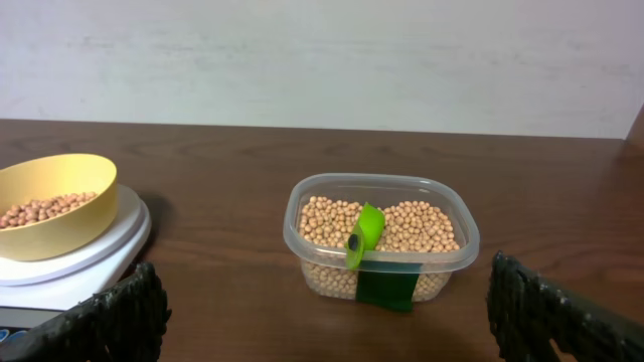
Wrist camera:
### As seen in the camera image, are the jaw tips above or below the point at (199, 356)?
above

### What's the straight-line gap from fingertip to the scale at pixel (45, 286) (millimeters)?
~289mm

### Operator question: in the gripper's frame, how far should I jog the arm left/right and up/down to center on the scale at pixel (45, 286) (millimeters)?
left by 227mm, down by 121mm

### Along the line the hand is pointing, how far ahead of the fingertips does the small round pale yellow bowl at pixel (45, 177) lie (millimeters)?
~220mm

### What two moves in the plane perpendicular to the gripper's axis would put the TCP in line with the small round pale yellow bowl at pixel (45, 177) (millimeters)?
left by 274mm, down by 61mm

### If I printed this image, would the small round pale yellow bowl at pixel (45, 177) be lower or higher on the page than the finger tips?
higher

